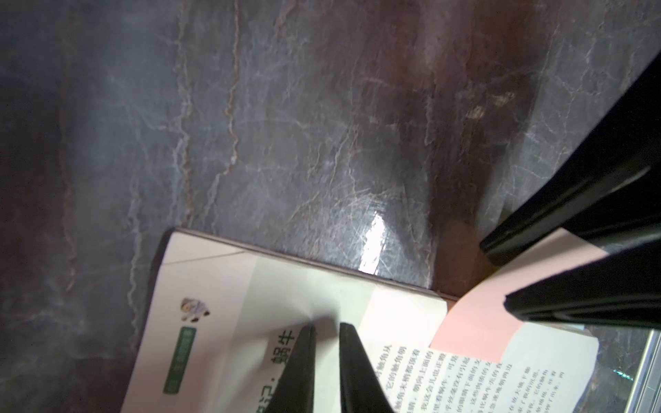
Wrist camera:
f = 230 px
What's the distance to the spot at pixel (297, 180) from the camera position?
The range from the camera to the spot at pixel (297, 180) is 9.3 cm.

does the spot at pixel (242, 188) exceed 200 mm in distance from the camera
No.

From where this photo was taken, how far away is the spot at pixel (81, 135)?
In camera coordinates, the spot at pixel (81, 135) has a depth of 7.2 cm.

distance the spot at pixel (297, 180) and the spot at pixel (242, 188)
The real-world distance between the spot at pixel (297, 180) and the spot at pixel (242, 188) is approximately 2.1 cm.

